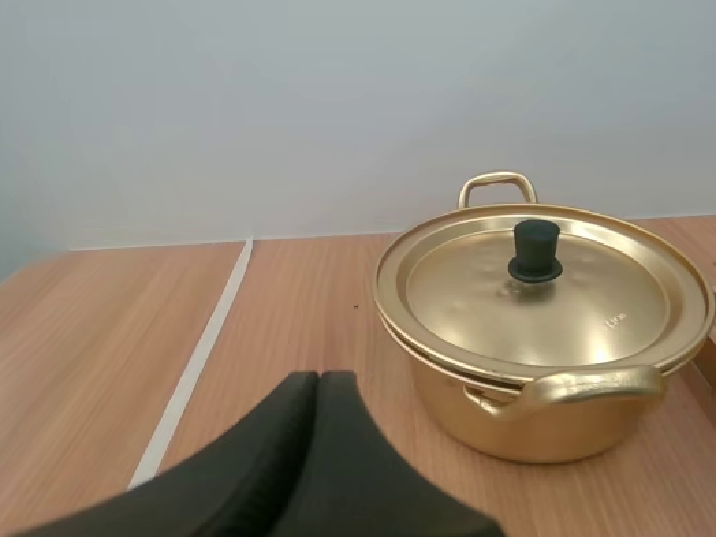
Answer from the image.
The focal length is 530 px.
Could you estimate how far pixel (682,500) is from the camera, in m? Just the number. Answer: 0.234
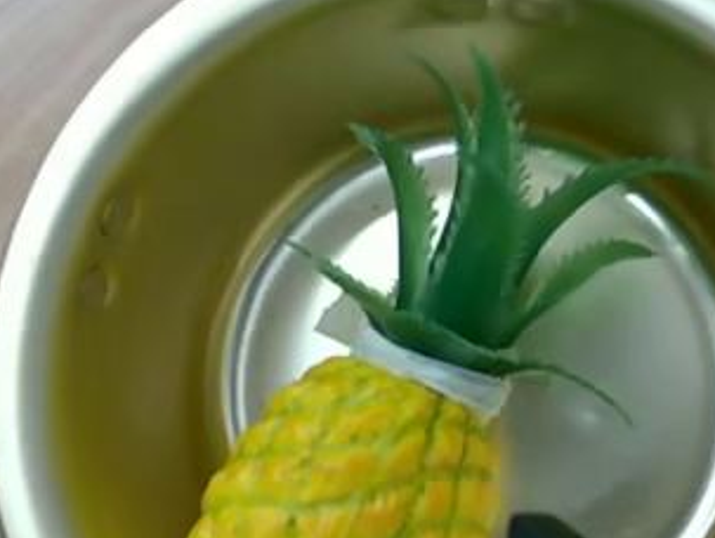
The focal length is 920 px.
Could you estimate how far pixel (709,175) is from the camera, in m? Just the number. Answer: 0.186
